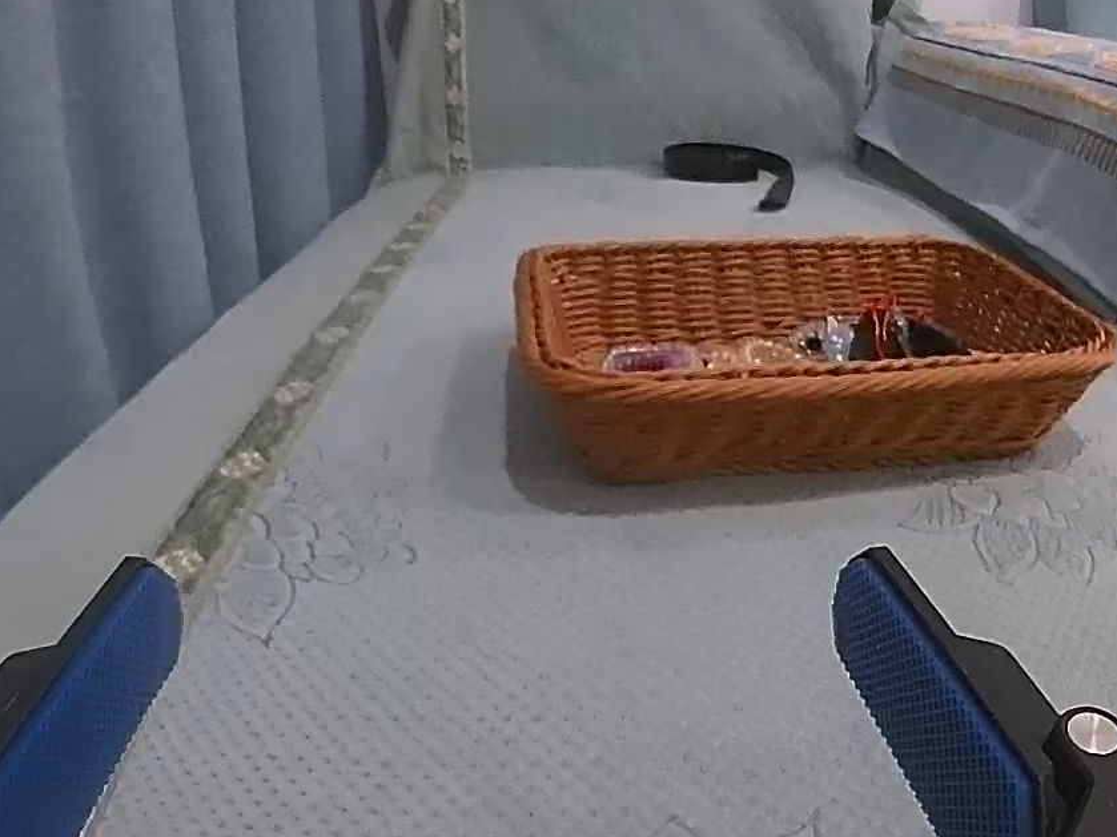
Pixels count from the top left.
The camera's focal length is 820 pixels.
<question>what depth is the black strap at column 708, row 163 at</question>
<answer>110.4 cm.</answer>
